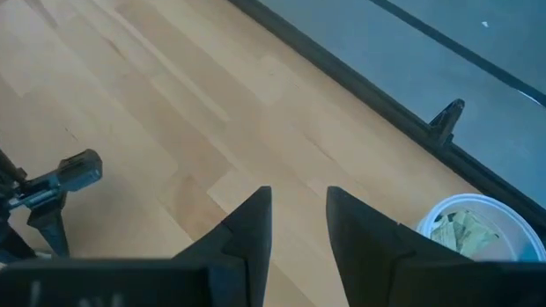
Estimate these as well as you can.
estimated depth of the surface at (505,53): 1367 millimeters
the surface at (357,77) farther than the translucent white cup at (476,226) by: 122 millimeters
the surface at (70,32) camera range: 434 millimeters
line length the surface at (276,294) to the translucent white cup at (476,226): 214 millimeters
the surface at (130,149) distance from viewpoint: 366 millimeters
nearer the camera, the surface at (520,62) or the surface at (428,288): The surface at (428,288)
